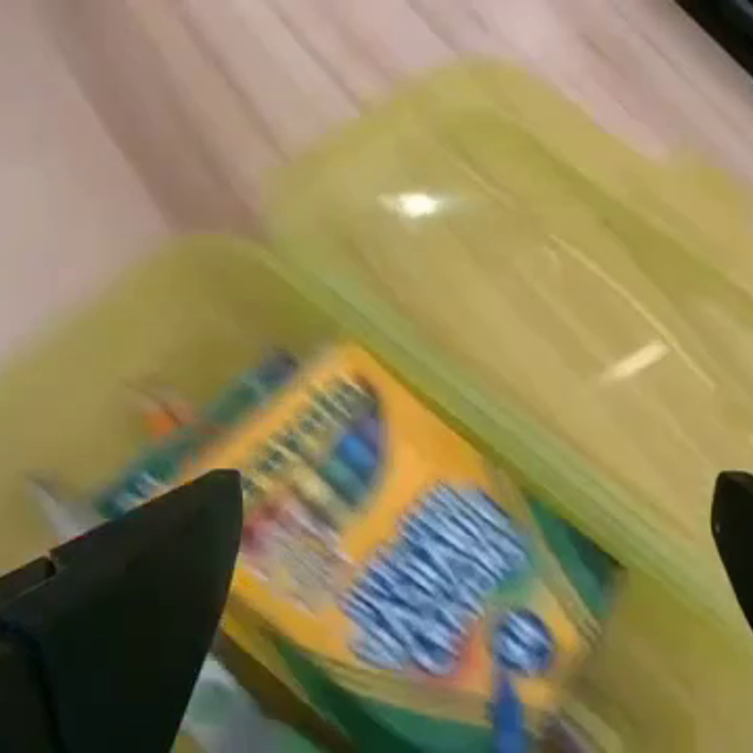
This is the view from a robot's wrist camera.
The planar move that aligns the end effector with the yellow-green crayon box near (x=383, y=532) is 2.0 centimetres to the left and 3.8 centimetres down.
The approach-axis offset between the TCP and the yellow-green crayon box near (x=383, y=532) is 4.9 centimetres.
